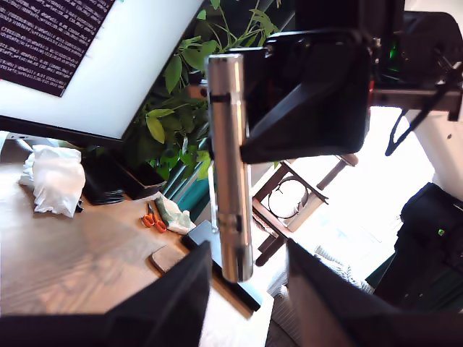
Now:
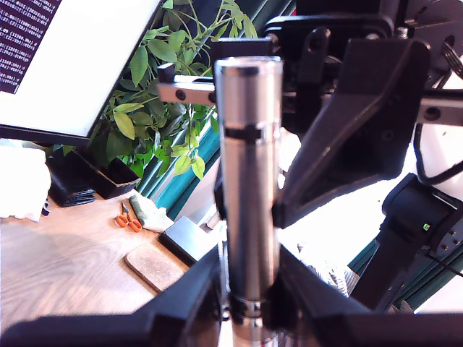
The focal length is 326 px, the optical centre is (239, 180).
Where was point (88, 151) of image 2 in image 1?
[121, 153]
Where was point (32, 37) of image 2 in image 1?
[80, 45]
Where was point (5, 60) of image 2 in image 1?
[54, 65]
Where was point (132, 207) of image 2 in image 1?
[157, 209]
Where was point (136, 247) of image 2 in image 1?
[161, 247]
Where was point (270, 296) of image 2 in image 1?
moved
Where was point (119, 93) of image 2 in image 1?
[152, 99]
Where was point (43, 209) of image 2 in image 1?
[77, 206]
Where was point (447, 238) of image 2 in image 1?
moved
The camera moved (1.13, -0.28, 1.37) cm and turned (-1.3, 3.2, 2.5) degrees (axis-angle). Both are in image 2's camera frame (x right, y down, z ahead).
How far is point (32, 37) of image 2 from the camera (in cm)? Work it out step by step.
Match in image 1: (80, 45)
Lens distortion: small
Without the rotation = (80, 45) rotated by (1.3, -3.2, -2.5) degrees = (49, 40)
Shift in x = 49 - 32 = 17 px
Pixels from centre = 49 - 239 = -190 px
Depth = (focal length * move right - pixels from centre * move ahead) / shift = (326 * 1.13 - (-190) * 1.37) / 17 = (368.38 - (-260.3)) / 17 = 628.68 / 17 = 37.0 cm
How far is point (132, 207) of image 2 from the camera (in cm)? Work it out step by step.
Match in image 1: (157, 209)
Lens distortion: small
Without the rotation = (157, 209) rotated by (1.3, -3.2, -2.5) degrees = (139, 206)
Shift in x = 139 - 132 = 7 px, too small to triangulate
Depth by eye ≈ 73.3 cm
